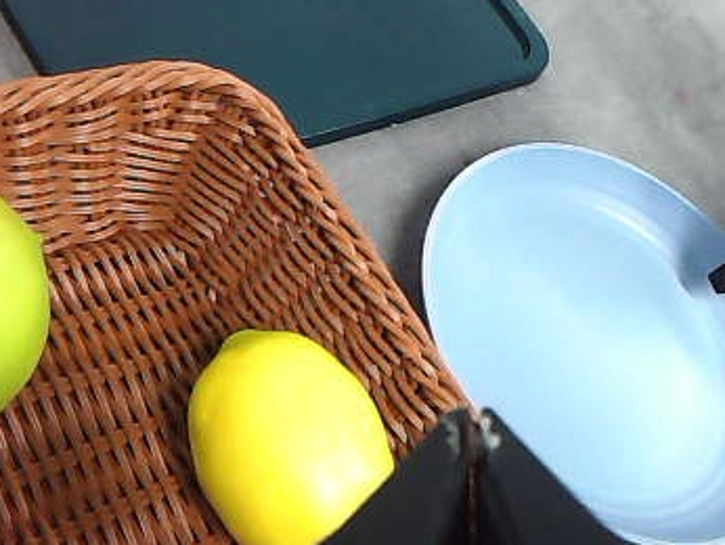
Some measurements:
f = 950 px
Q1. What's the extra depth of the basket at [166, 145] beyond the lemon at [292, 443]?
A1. About 7.1 centimetres

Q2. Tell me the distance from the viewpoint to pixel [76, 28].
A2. About 41.3 centimetres

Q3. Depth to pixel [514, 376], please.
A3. About 40.7 centimetres

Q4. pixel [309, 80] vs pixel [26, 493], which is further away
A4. Pixel [309, 80]

